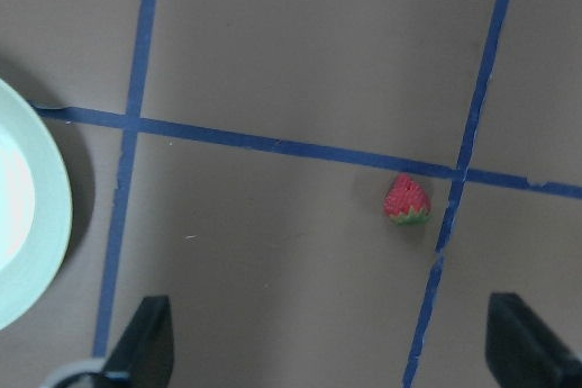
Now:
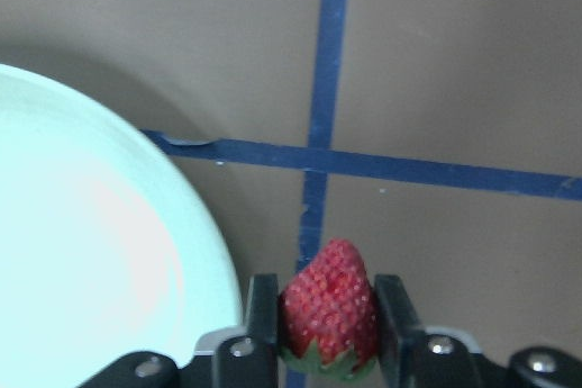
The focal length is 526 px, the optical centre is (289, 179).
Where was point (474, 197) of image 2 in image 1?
[226, 150]
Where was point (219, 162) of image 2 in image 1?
[68, 121]
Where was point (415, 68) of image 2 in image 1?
[188, 71]
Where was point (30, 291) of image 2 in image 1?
out of view
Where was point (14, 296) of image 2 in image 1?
out of view
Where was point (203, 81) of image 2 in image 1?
[61, 70]
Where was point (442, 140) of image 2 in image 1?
[205, 114]
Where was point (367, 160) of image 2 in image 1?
[162, 124]
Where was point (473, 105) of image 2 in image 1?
[222, 94]
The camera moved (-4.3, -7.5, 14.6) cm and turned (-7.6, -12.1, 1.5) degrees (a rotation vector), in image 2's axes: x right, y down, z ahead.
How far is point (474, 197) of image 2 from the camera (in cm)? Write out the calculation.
In image 1: (226, 150)
Lens distortion: small
Corrected for the turn = (226, 150) rotated by (7.6, 12.1, -1.5) degrees = (336, 79)
Parallax in x = 336 - 474 = -138 px
Pixels from centre = 336 - 289 = 47 px
Depth = (focal length · move right - pixels from centre · move ahead) / parallax = (526 · (-4.3) - 47 · 14.6) / (-138) = (-2261.8 - 686.2) / (-138) = -2948 / (-138) = 21.4 cm
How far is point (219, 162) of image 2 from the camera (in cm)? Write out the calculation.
In image 1: (68, 121)
Lens distortion: small
Corrected for the turn = (68, 121) rotated by (7.6, 12.1, -1.5) degrees = (184, 59)
Parallax in y = 59 - 162 = -103 px
Pixels from centre = 59 - 179 = -120 px
Depth = (focal length · move down - pixels from centre · move ahead) / parallax = (526 · (-7.5) - (-120) · 14.6) / (-103) = (-3945 - (-1752)) / (-103) = -2193 / (-103) = 21.3 cm
